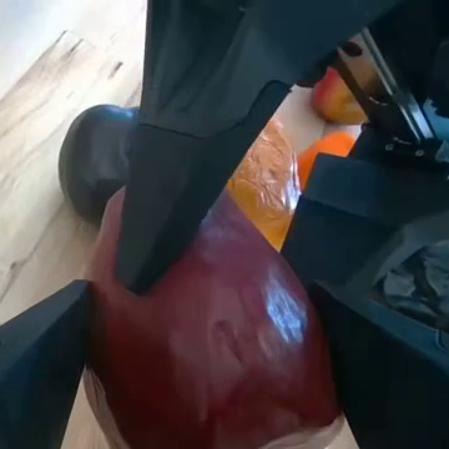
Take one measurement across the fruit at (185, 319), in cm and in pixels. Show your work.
Actual span ≈ 5.0 cm
Edges: (94, 319), (316, 319)
Apparent span = 316 - 94 = 222 px
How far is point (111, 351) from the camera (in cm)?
8.7
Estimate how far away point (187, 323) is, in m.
0.082
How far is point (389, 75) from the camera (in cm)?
10.8
